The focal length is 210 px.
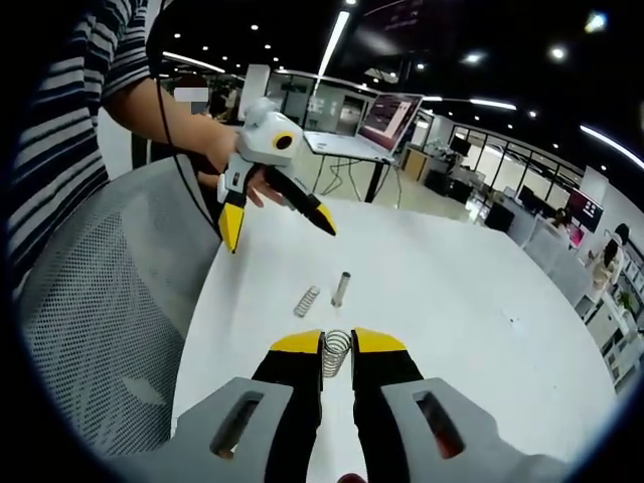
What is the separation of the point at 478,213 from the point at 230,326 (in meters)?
5.426

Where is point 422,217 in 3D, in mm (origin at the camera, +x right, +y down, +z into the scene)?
(321, -72, 694)

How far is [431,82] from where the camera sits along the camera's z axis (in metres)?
3.660

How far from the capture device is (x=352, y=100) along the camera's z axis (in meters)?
4.727

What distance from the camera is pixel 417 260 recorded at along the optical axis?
0.451 m

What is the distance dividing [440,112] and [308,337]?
22.021 ft

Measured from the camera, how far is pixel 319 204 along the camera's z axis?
304 millimetres

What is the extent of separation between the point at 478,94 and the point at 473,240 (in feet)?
16.149

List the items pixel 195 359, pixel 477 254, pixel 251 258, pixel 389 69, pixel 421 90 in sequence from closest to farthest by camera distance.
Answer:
pixel 195 359
pixel 251 258
pixel 477 254
pixel 389 69
pixel 421 90

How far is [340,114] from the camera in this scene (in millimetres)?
4909

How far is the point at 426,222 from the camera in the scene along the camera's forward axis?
26.13 inches

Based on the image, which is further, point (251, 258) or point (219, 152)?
point (251, 258)

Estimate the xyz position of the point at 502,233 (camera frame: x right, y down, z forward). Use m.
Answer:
(0.924, -0.024, 0.868)

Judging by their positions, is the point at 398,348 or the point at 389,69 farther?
the point at 389,69

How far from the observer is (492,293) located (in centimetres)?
39.7

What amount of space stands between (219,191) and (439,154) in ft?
17.803

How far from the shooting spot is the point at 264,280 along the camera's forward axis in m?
0.306
